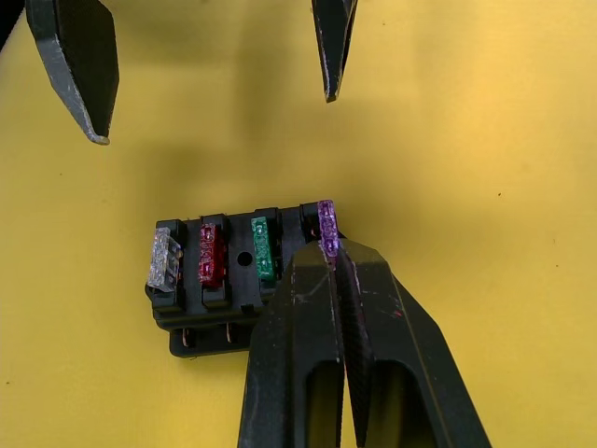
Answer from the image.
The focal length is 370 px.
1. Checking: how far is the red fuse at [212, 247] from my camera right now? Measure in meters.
0.114 meters from the camera.
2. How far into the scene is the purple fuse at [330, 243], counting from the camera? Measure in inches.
Close to 3.9 inches.
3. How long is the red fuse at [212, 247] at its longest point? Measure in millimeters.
My estimate is 20 millimeters.
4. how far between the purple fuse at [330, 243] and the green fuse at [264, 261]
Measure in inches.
1.0 inches or so.
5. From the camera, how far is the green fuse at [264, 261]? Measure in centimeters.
Estimated at 11.3 centimeters.
